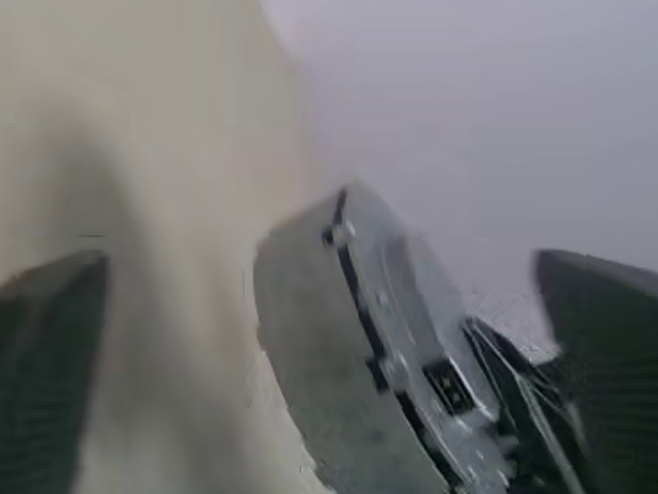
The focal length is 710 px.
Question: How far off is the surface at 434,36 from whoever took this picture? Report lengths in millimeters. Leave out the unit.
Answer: 804

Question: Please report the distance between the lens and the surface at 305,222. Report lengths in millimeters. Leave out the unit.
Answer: 160

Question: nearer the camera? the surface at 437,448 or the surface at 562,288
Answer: surface at 562,288

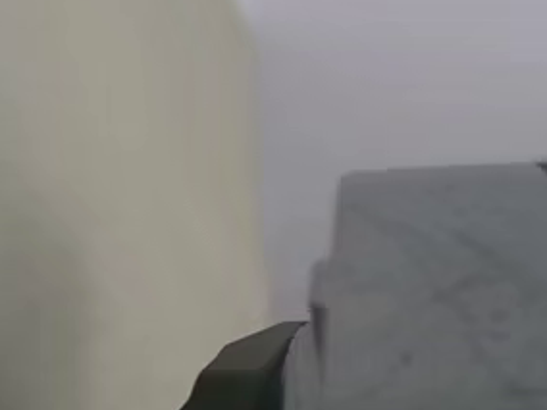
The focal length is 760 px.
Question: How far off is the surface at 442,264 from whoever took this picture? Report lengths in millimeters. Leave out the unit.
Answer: 81

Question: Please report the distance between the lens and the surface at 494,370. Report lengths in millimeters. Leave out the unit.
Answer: 69

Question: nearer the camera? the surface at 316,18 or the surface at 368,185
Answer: surface at 368,185

